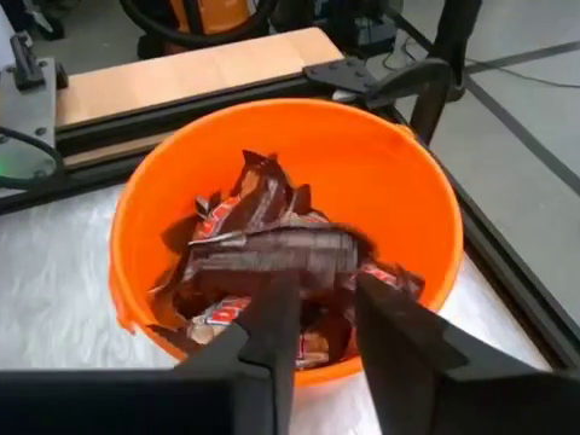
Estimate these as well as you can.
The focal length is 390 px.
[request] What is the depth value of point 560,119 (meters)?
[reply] About 1.615 m.
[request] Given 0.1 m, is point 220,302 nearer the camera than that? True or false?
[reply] False.
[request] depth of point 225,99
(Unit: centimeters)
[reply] About 38.1 cm.
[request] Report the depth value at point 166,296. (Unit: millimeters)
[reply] About 183 mm.
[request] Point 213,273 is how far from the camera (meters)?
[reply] About 0.175 m.
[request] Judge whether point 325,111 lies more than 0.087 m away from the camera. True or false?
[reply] True.
